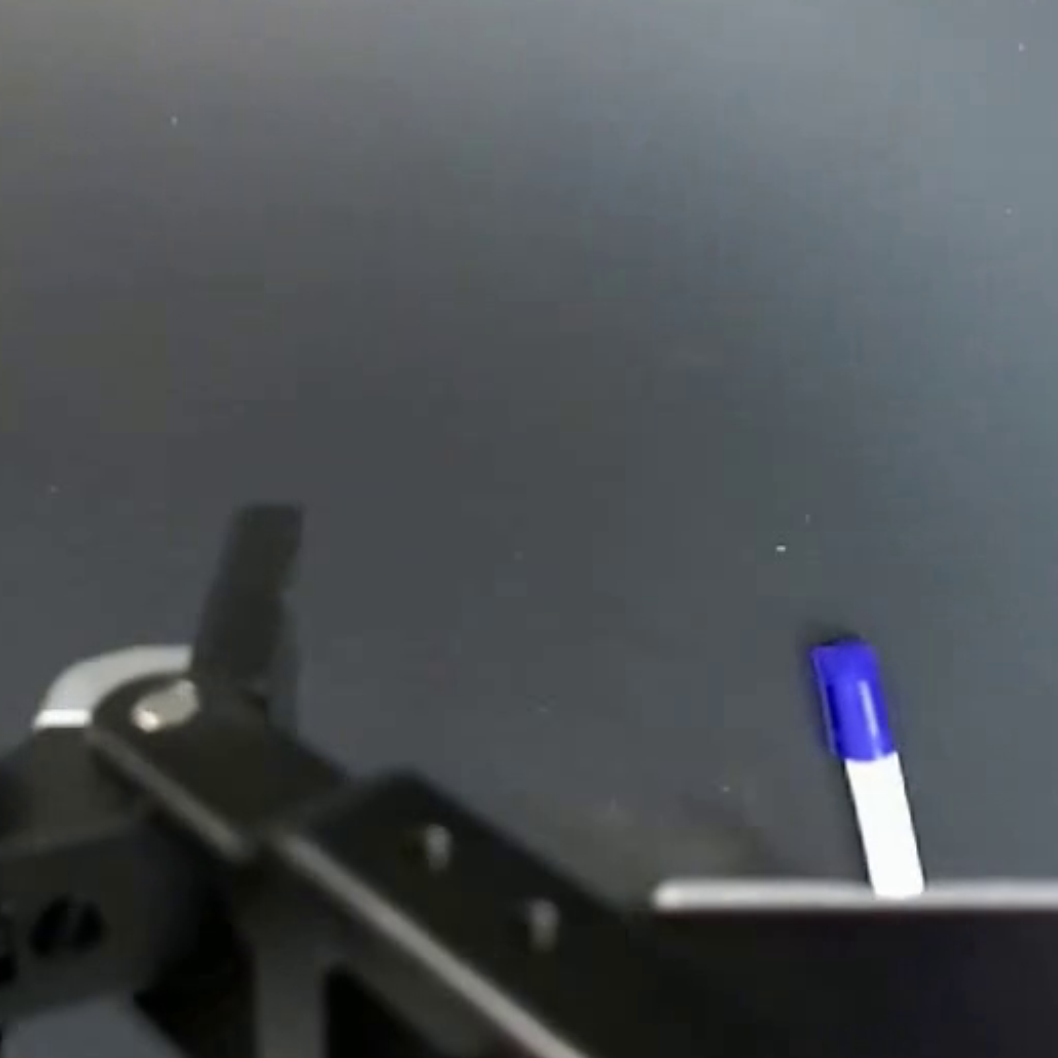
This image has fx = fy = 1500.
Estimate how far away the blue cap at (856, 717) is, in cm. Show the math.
True size: about 4.0 cm
Edges: (838, 640), (866, 760)
Apparent size = sqrt((866 - 838)^2 + (760 - 640)^2) = 123 px
Distance from the camera = focal length * true size / apparent size = 1500 * 4.0 / 123 = 48.8 cm
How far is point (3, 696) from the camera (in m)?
0.525
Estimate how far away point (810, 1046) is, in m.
0.075
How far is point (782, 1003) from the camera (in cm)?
8.0
